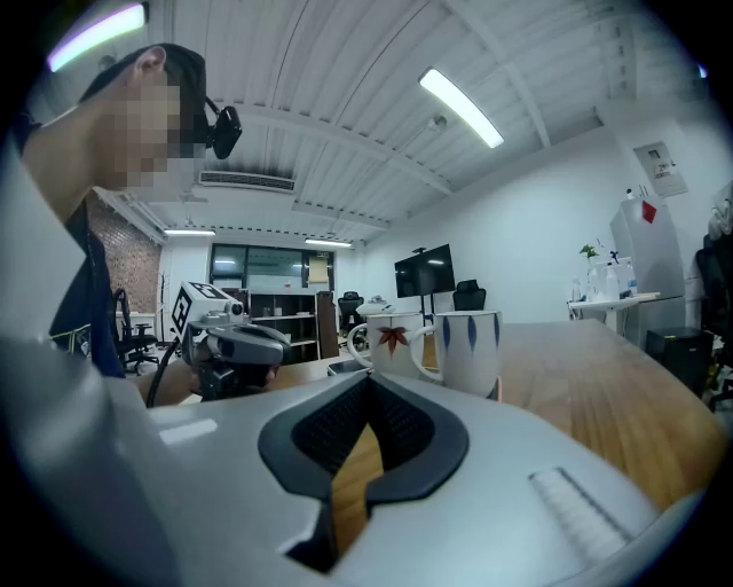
> How far from the camera would you say the surface at <510, 244> is? (in feet) A rough figure will do.
~6 feet
> Tell me the distance from the viewpoint to the surface at <242, 275>. (in feet) A rough figure will do.
~13 feet
> Is the surface at <498, 389> nearer to the point the photo was taken from than the surface at <325, 165>? Reply YES or NO.
YES
> depth from camera for the surface at <389, 227>
(in feet) A rough figure will do.
~14 feet
> Estimate depth: the surface at <488, 150>. (in feet) A rough figure will do.
~6 feet
> Estimate the distance between the camera and the surface at <474, 162>. (in feet) A rough figure will do.
~7 feet
> Quick check: how far is the surface at <510, 244> from the surface at <389, 227>? (in feet) A rough figure will do.
~9 feet
> how far is the surface at <325, 165> from the surface at <242, 275> in real life
(in feet) A rough figure will do.
~12 feet
